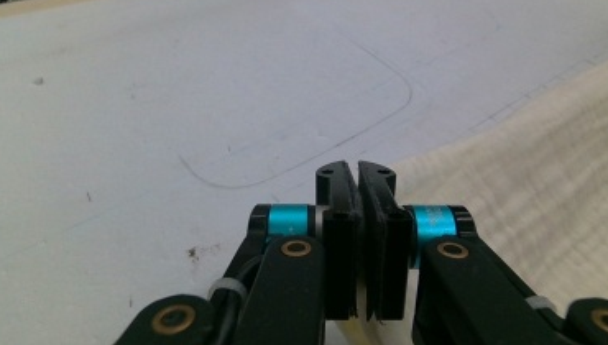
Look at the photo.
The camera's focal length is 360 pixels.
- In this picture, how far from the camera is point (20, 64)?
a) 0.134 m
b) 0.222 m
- b) 0.222 m
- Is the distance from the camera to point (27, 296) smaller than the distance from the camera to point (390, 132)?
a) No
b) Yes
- b) Yes
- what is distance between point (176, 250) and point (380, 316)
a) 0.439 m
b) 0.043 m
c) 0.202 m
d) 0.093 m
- d) 0.093 m
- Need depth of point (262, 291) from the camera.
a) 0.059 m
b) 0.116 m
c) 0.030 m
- a) 0.059 m
